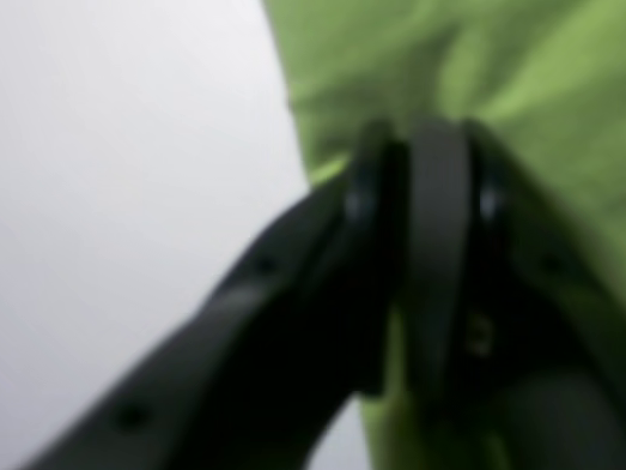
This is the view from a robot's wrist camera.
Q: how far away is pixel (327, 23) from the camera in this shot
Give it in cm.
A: 12.4
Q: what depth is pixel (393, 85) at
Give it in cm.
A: 12.0
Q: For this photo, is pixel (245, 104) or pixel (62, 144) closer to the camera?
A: pixel (245, 104)
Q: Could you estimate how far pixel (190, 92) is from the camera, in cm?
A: 15.5
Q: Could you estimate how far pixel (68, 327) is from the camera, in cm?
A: 17.1
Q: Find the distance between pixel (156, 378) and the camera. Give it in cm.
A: 7.1
